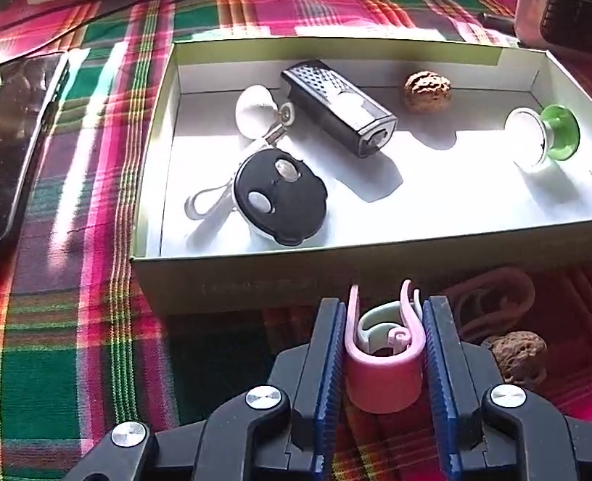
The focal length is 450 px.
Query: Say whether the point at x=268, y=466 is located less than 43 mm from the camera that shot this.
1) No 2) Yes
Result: 1
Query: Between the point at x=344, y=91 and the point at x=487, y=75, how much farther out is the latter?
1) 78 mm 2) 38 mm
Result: 2
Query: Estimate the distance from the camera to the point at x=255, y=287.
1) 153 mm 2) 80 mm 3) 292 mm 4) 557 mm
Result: 1
